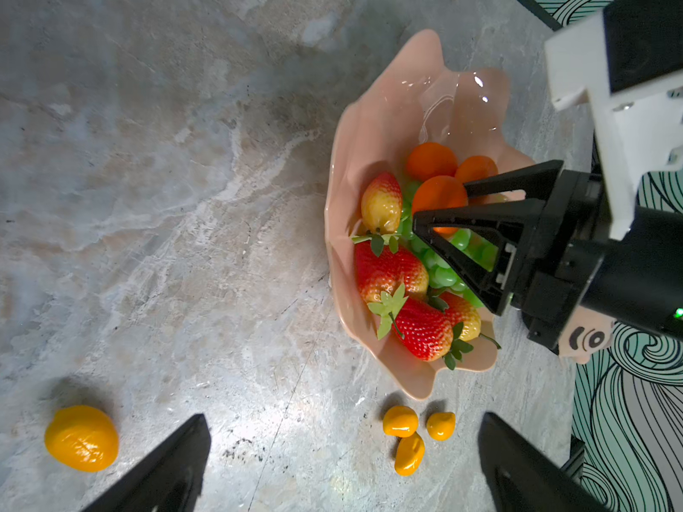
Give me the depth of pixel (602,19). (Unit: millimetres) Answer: 113
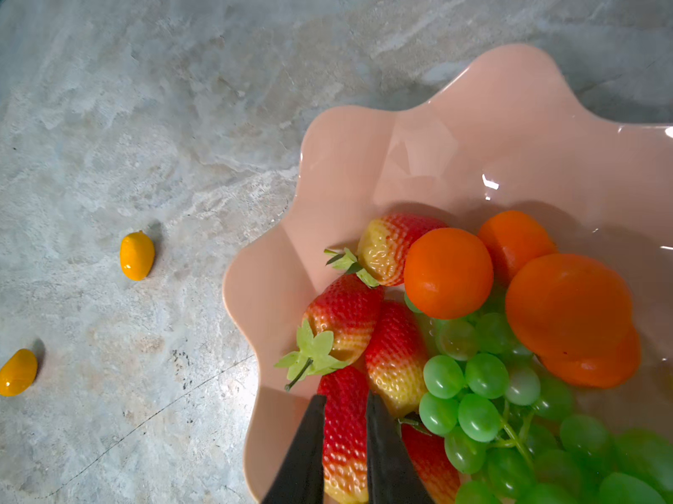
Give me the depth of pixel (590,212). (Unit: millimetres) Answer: 151
